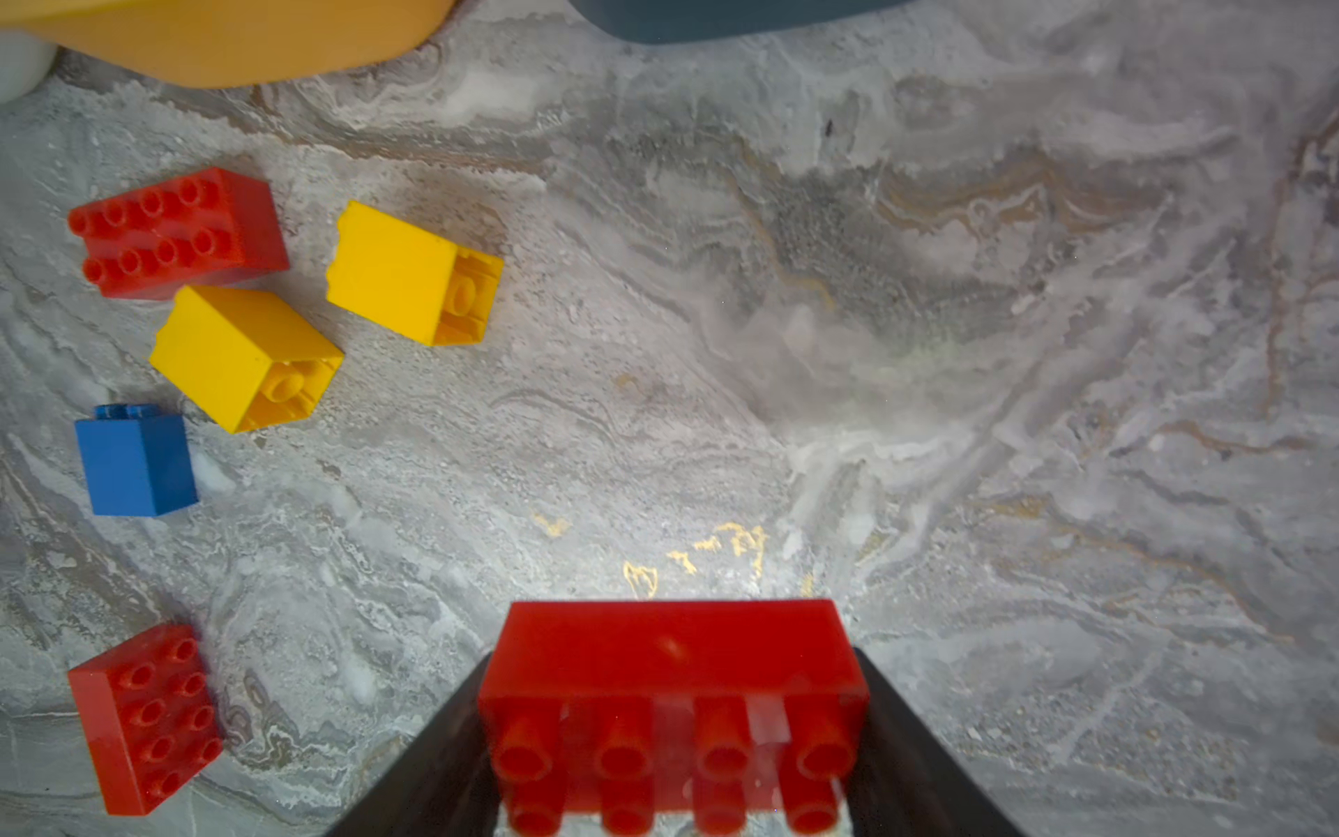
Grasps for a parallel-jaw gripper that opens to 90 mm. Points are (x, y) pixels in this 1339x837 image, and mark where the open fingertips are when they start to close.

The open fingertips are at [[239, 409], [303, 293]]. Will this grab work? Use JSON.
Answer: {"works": true}

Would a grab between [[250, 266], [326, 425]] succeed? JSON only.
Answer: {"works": true}

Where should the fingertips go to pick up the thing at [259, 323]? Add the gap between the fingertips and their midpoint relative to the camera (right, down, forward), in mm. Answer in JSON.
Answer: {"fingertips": [[209, 276], [326, 438]], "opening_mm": 73, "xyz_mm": [-160, -18, 185]}

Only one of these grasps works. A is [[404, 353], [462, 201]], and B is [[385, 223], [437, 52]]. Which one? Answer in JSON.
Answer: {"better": "A", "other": "finger_hits_object"}

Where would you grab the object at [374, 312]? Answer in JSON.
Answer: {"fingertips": [[413, 353], [451, 201]]}

